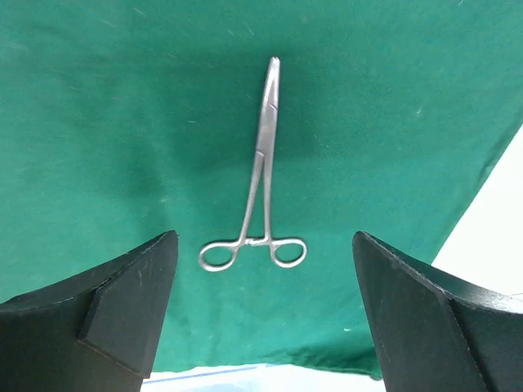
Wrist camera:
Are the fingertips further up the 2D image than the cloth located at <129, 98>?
No.
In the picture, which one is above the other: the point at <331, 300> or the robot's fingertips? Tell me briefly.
The robot's fingertips appear above the point at <331, 300> in the picture.
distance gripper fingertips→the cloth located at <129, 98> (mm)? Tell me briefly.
Around 84mm, I'd say.
